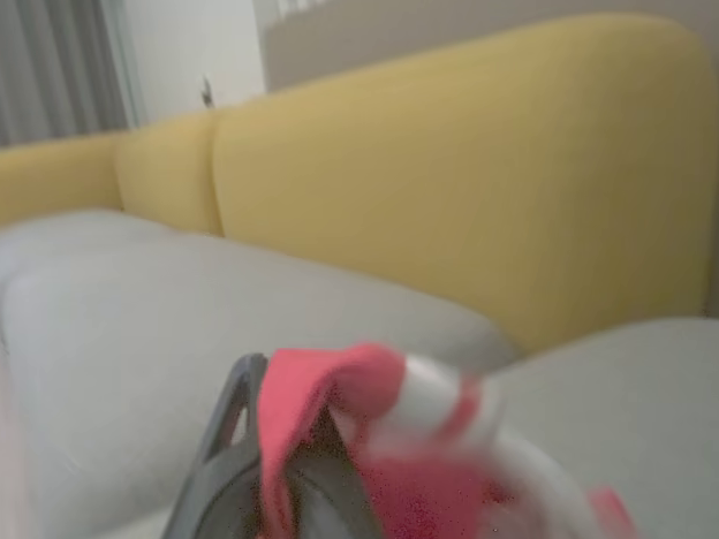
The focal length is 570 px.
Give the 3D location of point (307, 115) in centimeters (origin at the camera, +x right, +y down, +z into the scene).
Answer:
(-10.5, -29.9, 113.7)

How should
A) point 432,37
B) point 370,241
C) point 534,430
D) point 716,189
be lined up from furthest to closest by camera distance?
point 432,37, point 370,241, point 716,189, point 534,430

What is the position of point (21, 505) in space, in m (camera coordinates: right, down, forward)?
(-0.620, 0.434, 0.921)

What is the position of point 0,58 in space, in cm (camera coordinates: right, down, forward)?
(-196.9, -118.4, 294.8)

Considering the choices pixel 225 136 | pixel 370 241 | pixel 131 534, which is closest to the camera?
pixel 131 534

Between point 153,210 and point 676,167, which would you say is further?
point 153,210

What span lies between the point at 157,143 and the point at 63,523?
1.632 metres

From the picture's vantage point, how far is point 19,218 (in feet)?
7.715

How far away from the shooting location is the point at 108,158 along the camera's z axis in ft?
8.210

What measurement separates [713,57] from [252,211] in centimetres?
93.9

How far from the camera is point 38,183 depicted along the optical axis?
7.776 ft

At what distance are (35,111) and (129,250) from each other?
2.394 metres

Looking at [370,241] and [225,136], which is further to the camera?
[225,136]

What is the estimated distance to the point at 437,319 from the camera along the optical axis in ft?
2.377

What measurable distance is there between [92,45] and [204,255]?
275.3 centimetres

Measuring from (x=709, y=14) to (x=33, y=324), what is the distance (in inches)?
42.27

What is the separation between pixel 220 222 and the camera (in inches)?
64.43

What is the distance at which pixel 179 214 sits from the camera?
1.835 m

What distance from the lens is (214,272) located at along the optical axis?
98.7 cm

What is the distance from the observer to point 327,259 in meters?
1.144

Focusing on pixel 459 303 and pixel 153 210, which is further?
pixel 153 210

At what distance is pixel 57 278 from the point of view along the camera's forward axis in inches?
43.19

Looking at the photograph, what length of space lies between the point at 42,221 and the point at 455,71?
6.135 ft
